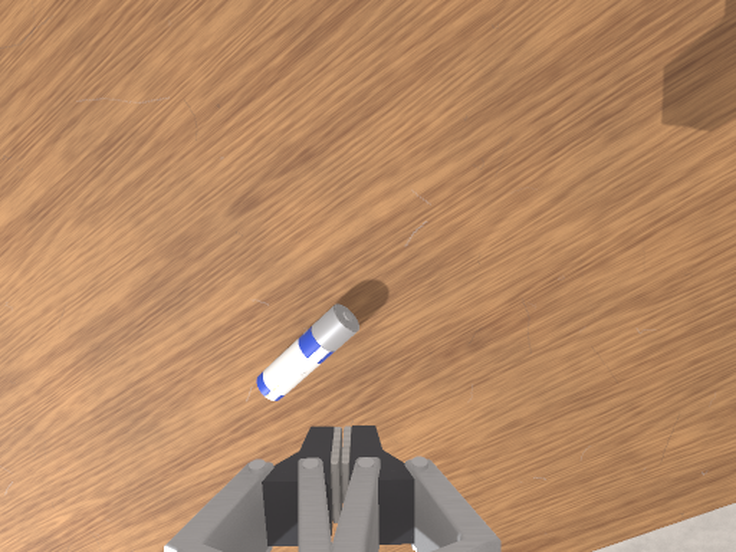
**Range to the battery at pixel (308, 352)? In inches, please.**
roughly 10.2in

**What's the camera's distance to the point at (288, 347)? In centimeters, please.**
roughly 28.0cm

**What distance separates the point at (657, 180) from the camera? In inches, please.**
roughly 8.7in

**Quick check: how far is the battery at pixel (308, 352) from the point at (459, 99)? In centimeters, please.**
roughly 14.3cm

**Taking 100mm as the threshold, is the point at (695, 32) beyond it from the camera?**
yes

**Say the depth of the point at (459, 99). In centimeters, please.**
roughly 22.1cm

